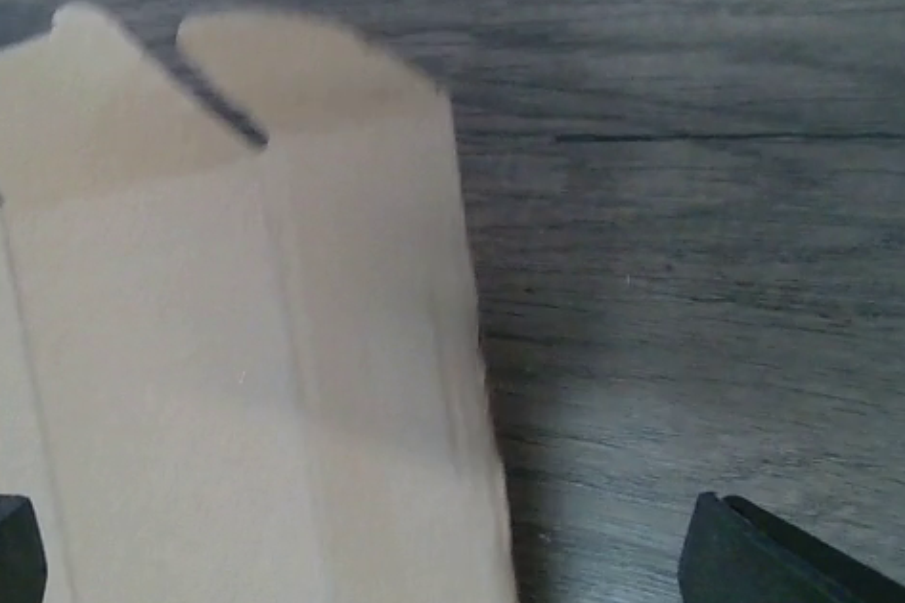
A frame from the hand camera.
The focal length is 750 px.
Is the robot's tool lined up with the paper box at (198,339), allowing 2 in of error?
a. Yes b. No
b
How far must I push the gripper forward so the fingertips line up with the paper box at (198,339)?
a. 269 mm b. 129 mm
b
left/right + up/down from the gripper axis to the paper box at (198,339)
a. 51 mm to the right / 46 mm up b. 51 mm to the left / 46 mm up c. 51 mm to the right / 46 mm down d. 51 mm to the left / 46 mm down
d
